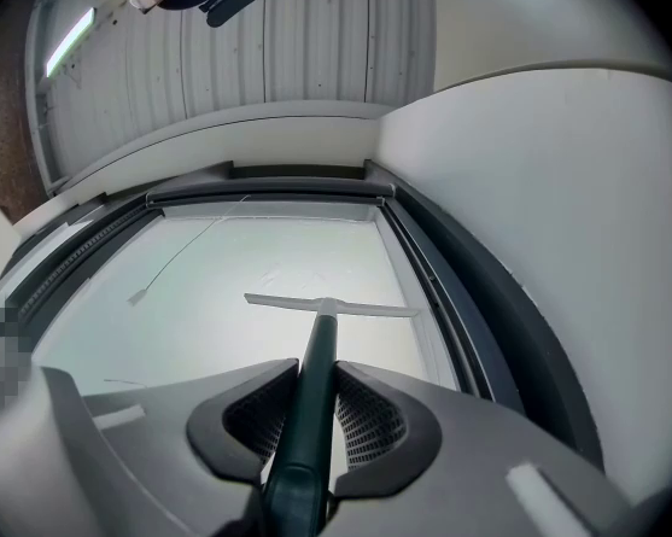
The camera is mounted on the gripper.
the spot at pixel (274,295) camera distance:
11 in.
camera range to the spot at pixel (386,162):
28 in.
dist the spot at pixel (432,320) to the spot at pixel (386,162):
29 in.
